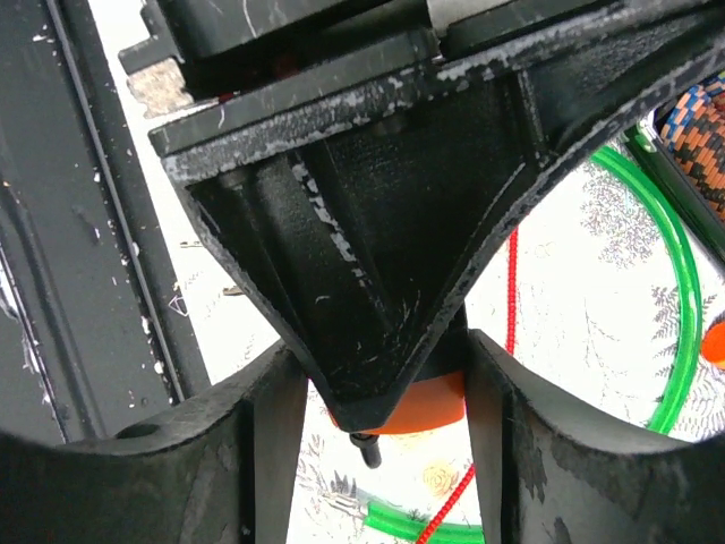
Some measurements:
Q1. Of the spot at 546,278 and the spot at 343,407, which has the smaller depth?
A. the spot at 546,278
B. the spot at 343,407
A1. B.

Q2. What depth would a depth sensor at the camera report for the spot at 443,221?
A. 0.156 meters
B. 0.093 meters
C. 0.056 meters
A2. B.

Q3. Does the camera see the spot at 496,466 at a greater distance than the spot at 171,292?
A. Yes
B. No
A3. B.

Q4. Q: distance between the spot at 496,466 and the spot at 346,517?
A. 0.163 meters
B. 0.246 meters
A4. B.

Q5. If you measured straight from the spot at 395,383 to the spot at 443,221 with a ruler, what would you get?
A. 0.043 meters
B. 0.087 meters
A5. A.

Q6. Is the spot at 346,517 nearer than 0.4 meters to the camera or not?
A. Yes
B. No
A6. A.

